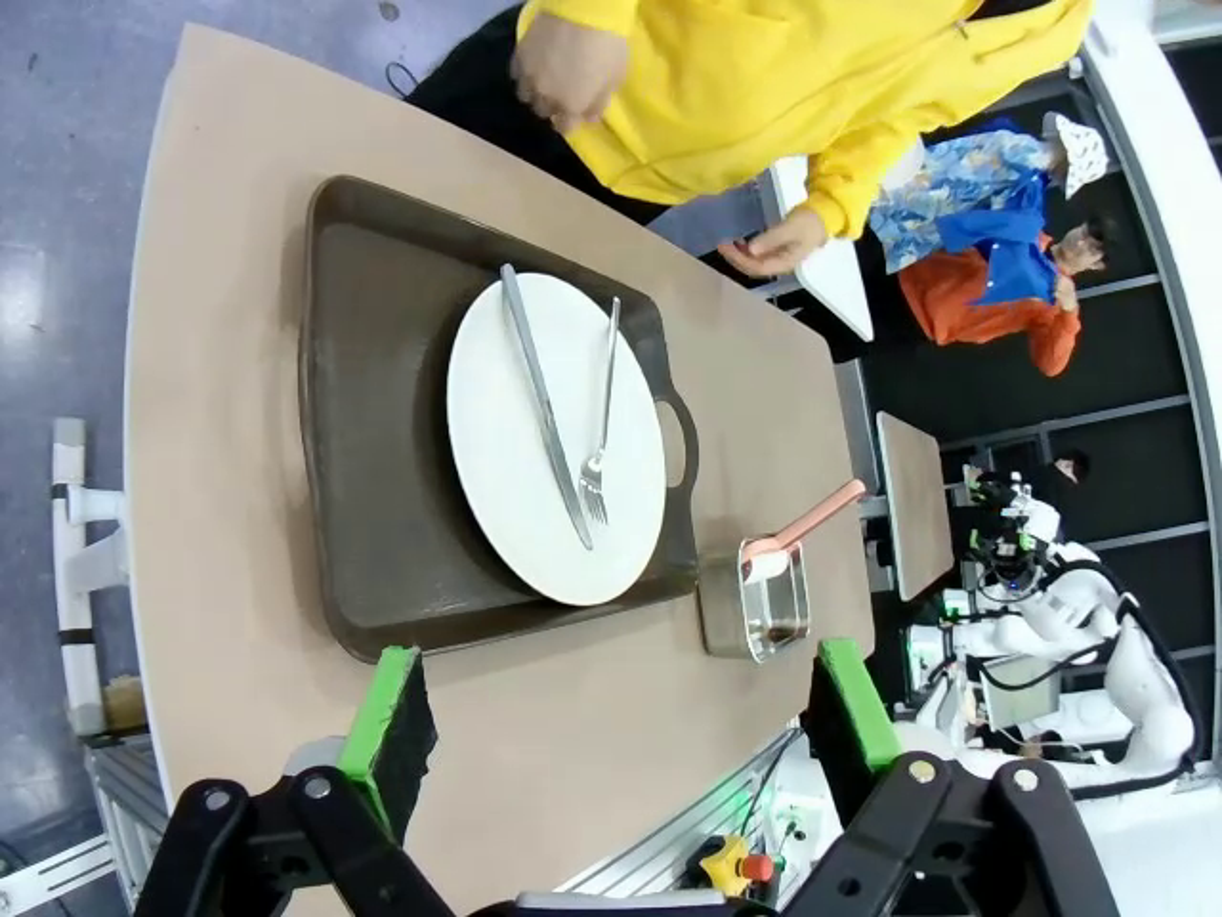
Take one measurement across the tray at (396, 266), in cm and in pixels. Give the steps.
Physical span ≈ 28.1 cm
Edges: (473, 221), (523, 631)
Span in the image = √((523 − 473)² + (631 − 221)²) = 413 px
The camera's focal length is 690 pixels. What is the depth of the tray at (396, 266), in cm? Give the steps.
Distance from the camera = focal length × physical span / span in the image = 690 × 28.1 / 413 = 46.9 cm
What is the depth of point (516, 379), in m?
0.493
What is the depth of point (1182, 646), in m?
3.212
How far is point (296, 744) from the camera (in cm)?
32.1
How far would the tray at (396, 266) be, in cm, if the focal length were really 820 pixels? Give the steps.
Distance from the camera = focal length × physical span / span in the image = 820 × 28.1 / 413 = 55.8 cm
